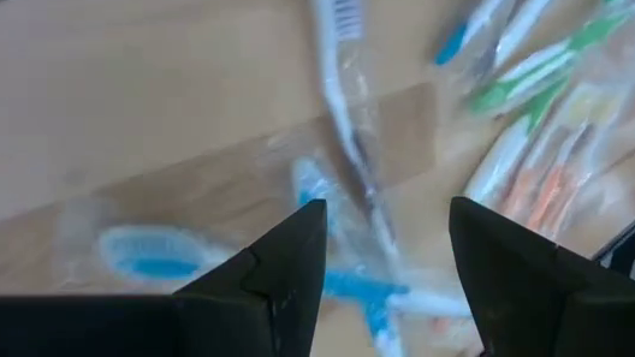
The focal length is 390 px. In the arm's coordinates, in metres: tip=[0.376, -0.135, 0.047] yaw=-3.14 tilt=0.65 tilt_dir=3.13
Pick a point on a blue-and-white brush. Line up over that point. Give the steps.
Blue-and-white brush: at (345, 134)
Going straight down, the gripper lands at: (297, 153)
Error right in the picture ≈ 0.022 m
Error up in the picture ≈ 0.003 m
Picture right, in the arm's axes = (cos(yaw), sin(yaw)) = (cos(-3.14), sin(-3.14)) = (-1.000, -0.002)
Picture up, in the arm's axes = (-sin(yaw), cos(yaw)) = (0.002, -1.000)
Move = error right * picture right + error up * picture up = 0.022 * (-1.000, -0.002) + 0.003 * (0.002, -1.000) = (-0.022, -0.003) m
Target = tip + move = (0.376, -0.135) + (-0.022, -0.003) = (0.354, -0.138) m
Length of the move = sqrt((-0.022)^2 + (-0.003)^2) = 0.022 m
Lined up before the move (within 0.02 m)? 0.022 >= 0.02, so no
